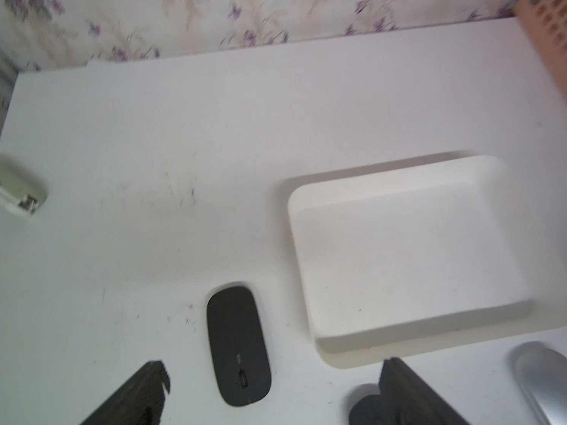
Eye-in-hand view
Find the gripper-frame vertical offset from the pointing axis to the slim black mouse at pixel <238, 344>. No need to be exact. 15 centimeters down
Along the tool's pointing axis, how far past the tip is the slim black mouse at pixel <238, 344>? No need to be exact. 13 centimeters
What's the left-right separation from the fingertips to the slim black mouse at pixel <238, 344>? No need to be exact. 4 centimeters to the left
